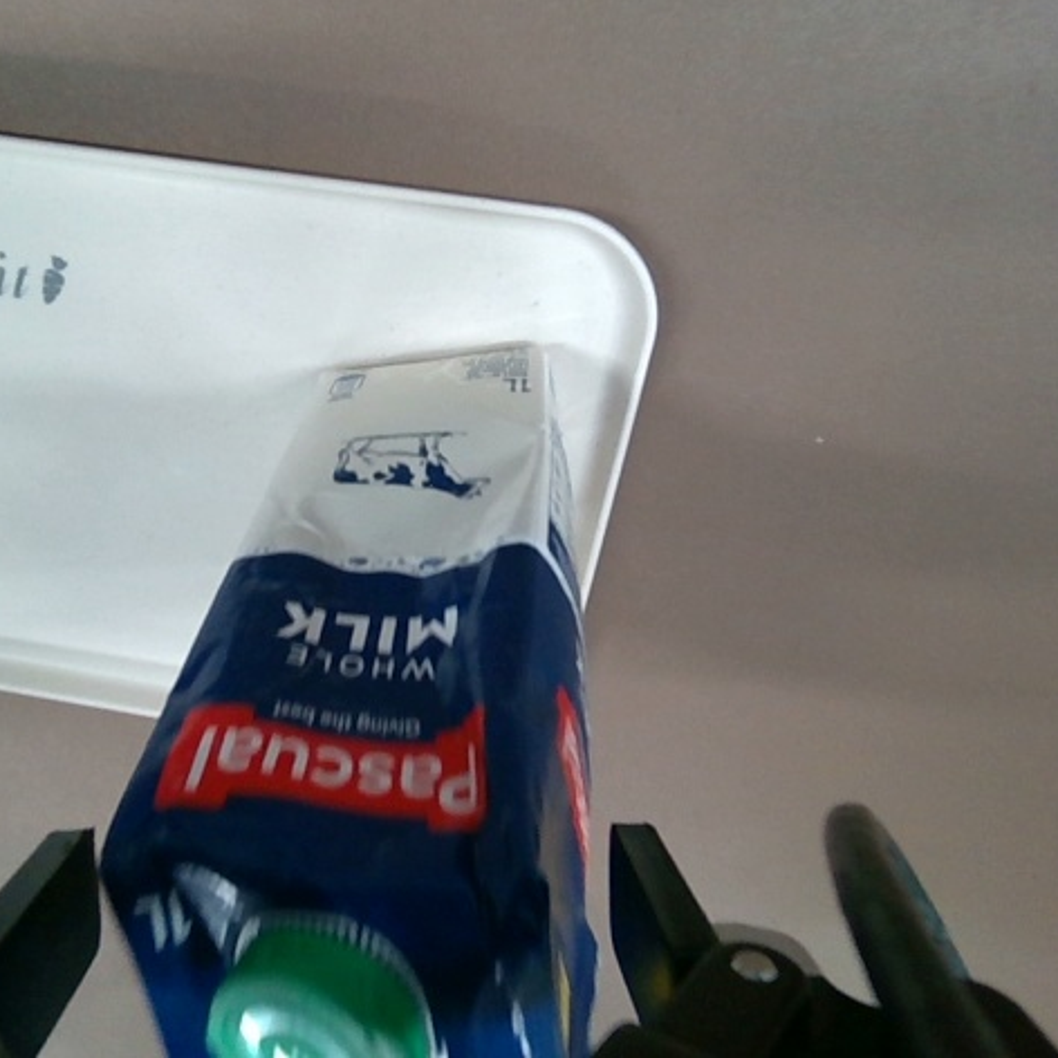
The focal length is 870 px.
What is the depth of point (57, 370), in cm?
30.7
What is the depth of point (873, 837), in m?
0.13
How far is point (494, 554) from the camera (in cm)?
18.2
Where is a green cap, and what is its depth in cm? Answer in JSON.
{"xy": [303, 996], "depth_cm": 11.4}
